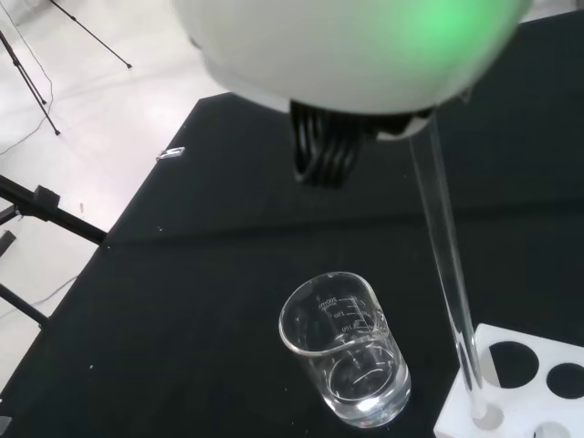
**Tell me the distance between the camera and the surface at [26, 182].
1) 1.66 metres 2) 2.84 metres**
2

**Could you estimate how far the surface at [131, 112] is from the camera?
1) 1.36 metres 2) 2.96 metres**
2

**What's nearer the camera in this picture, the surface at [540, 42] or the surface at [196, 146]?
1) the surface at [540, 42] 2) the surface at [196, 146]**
1

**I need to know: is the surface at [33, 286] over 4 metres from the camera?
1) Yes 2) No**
2

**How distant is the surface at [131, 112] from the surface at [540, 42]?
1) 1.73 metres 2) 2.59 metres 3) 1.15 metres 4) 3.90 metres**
2

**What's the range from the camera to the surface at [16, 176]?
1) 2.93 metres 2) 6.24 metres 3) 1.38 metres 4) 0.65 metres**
1

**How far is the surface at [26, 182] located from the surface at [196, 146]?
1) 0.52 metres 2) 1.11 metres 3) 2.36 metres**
3

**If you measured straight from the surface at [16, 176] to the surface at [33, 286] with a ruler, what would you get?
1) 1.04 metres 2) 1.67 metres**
1

